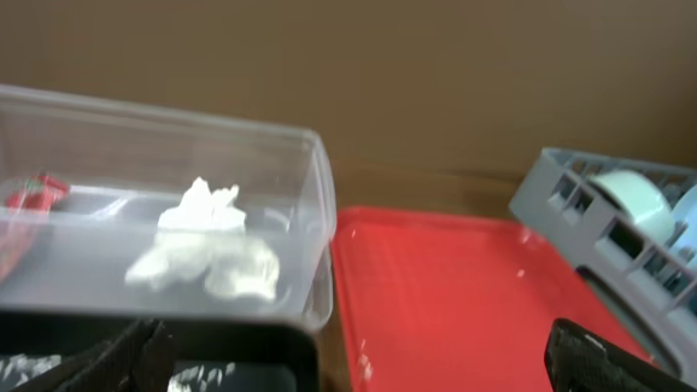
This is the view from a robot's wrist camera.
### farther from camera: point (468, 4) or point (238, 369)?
point (468, 4)

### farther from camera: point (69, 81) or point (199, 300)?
point (69, 81)

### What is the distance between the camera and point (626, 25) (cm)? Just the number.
55.2

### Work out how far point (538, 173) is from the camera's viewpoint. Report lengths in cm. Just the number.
54.1

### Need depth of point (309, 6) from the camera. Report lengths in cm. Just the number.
49.5

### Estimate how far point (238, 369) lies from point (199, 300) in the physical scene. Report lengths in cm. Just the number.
6.0

